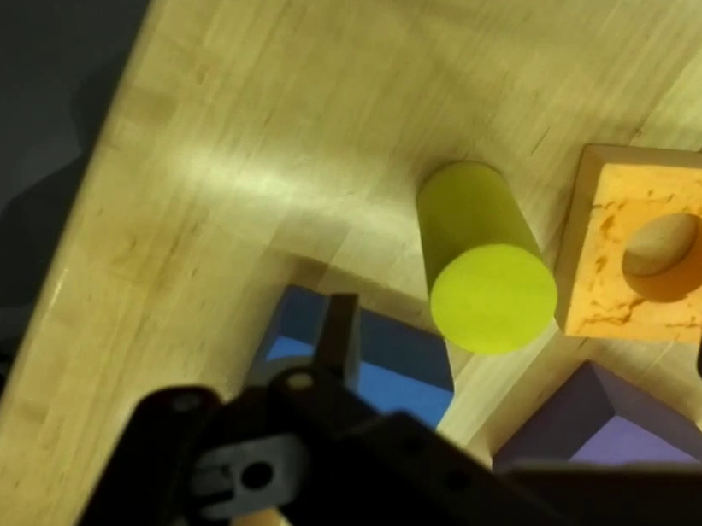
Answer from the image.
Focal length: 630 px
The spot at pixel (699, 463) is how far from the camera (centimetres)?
25.5 centimeters
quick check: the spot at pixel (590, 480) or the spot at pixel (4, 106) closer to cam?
The spot at pixel (590, 480)
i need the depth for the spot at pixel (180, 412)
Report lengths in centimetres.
10.6 centimeters
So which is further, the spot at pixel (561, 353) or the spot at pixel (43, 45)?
The spot at pixel (43, 45)
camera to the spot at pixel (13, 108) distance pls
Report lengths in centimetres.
117.7 centimeters
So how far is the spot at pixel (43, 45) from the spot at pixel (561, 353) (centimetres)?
111.9 centimeters
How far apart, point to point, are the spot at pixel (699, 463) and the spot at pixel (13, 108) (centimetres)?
123.8 centimeters
